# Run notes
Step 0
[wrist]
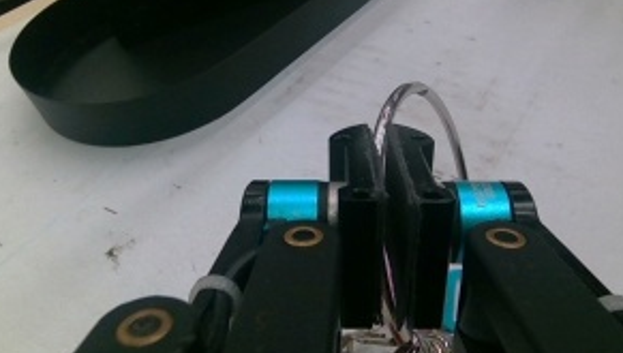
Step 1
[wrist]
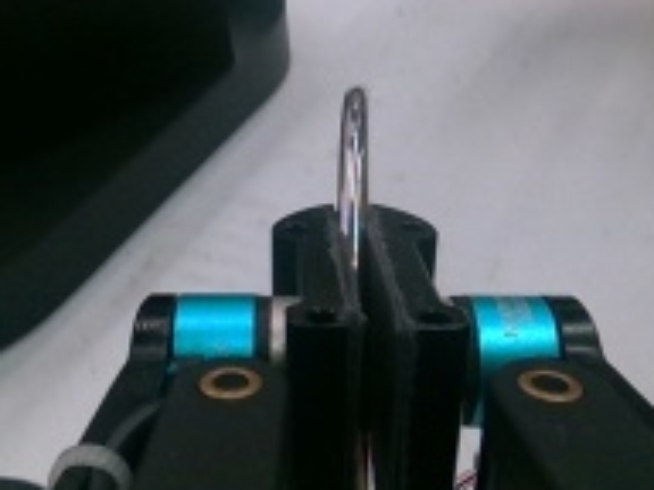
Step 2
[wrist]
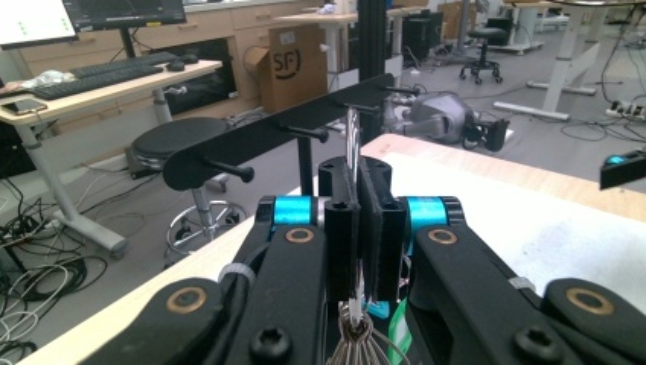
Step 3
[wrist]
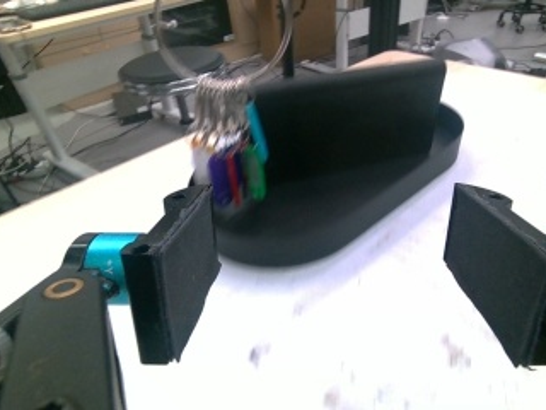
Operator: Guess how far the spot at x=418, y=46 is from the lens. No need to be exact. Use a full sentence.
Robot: From where the picture was taken, the spot at x=418, y=46 is about 256 cm away.
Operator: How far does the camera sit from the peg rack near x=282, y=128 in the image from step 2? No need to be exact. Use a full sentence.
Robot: The range from the camera to the peg rack near x=282, y=128 in the image from step 2 is 24 cm.
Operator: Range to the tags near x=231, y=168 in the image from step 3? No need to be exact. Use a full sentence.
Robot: The estimated depth of the tags near x=231, y=168 in the image from step 3 from the camera is 29 cm.
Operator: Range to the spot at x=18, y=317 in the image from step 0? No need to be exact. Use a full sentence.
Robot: The z-distance from the camera to the spot at x=18, y=317 in the image from step 0 is 19 cm.
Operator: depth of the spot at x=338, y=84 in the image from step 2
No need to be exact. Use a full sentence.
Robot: Looking through the camera, the spot at x=338, y=84 in the image from step 2 is about 219 cm away.
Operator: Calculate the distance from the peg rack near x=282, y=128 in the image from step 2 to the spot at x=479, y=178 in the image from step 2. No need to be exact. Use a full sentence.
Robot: The segment joining the peg rack near x=282, y=128 in the image from step 2 and the spot at x=479, y=178 in the image from step 2 has a length of 39 cm.
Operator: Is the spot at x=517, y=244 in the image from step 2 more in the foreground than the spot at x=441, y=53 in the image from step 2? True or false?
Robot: true
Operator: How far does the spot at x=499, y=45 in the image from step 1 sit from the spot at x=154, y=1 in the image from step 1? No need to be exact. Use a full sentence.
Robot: The real-world distance between the spot at x=154, y=1 in the image from step 1 and the spot at x=499, y=45 in the image from step 1 is approximately 17 cm.
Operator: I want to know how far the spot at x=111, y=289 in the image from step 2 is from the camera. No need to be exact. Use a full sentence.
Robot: The camera is separated from the spot at x=111, y=289 in the image from step 2 by 120 cm.
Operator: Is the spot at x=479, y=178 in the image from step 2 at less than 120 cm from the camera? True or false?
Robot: true
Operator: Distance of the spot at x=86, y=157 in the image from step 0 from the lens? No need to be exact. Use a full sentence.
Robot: The spot at x=86, y=157 in the image from step 0 appears at a camera distance of 25 cm.
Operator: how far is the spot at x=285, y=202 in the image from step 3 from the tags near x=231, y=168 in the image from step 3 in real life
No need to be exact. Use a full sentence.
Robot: From the tags near x=231, y=168 in the image from step 3 to the spot at x=285, y=202 in the image from step 3 it is 7 cm.
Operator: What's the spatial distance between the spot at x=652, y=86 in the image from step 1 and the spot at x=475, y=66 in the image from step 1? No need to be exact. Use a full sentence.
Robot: Measured in 3D, the distance from the spot at x=652, y=86 in the image from step 1 to the spot at x=475, y=66 in the image from step 1 is 8 cm.
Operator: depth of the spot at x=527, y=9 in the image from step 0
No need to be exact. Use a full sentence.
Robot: The estimated depth of the spot at x=527, y=9 in the image from step 0 from the camera is 29 cm.
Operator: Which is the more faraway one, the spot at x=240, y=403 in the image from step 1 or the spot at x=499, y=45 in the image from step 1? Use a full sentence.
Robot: Of the spot at x=240, y=403 in the image from step 1 and the spot at x=499, y=45 in the image from step 1, the camera is farther from the spot at x=499, y=45 in the image from step 1.
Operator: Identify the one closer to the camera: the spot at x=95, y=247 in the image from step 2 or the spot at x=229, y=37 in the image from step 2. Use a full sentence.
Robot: Comparing the spot at x=95, y=247 in the image from step 2 and the spot at x=229, y=37 in the image from step 2, the smaller distance from the camera belongs to the spot at x=95, y=247 in the image from step 2.
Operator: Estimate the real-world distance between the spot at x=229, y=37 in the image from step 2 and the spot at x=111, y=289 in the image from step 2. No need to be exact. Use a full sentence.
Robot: The spot at x=229, y=37 in the image from step 2 and the spot at x=111, y=289 in the image from step 2 are 196 cm apart.
